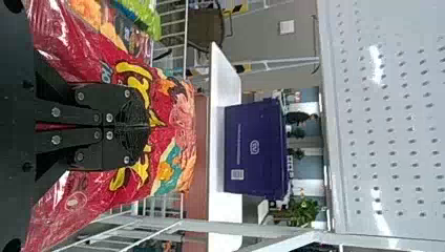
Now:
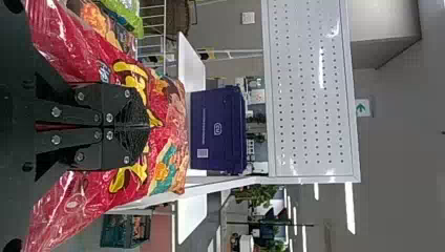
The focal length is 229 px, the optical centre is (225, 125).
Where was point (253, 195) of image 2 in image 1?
[292, 216]
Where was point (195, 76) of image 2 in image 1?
[230, 89]
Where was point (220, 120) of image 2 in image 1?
[258, 137]
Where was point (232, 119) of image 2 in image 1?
[271, 137]
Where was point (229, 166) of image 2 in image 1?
[268, 191]
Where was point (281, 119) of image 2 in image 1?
[353, 142]
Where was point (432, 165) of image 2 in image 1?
out of view
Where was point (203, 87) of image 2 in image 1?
[238, 101]
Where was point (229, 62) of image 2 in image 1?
[266, 74]
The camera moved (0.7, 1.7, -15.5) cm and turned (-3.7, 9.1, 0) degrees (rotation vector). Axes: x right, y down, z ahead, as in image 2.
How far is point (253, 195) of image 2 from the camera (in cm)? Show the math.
Same point in image 1: (292, 216)
Lens distortion: small
With the camera's turn undone = (292, 216) rotated by (3.7, -9.1, 0) degrees = (253, 197)
Shift in y = 197 − 195 = 2 px, too small to triangulate
Depth ≈ 871.8 cm
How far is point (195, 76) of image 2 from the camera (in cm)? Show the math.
Same point in image 1: (230, 89)
Lens distortion: small
With the camera's turn undone = (230, 89) rotated by (3.7, -9.1, 0) degrees = (193, 73)
Shift in y = 73 − 76 = -3 px, too small to triangulate
Depth ≈ 162.7 cm
